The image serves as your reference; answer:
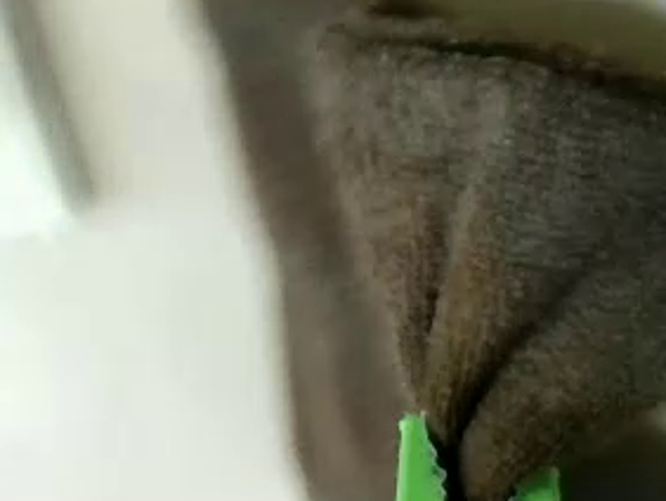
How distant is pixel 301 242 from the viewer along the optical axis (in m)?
0.18

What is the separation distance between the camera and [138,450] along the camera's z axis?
32.4cm

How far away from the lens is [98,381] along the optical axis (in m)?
0.31

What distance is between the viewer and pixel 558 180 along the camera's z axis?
0.405ft

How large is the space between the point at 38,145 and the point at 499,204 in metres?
0.15

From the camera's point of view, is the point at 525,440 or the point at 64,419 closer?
the point at 525,440

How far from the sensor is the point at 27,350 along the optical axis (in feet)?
1.12

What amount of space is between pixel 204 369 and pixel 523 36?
157 millimetres

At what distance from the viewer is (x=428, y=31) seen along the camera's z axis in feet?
0.46

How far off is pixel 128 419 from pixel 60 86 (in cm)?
13.8

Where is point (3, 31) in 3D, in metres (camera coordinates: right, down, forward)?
(-0.096, -0.063, 0.233)

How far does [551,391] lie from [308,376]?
0.07 meters

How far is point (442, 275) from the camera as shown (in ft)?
0.46

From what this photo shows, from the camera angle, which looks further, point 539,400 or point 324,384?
point 324,384

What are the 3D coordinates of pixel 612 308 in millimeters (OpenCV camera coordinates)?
(42, 9, 125)

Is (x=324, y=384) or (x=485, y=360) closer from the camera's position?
(x=485, y=360)

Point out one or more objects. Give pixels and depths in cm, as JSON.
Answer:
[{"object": "bunched cloth", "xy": [589, 251], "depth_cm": 12.4}]

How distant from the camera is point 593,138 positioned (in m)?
0.12
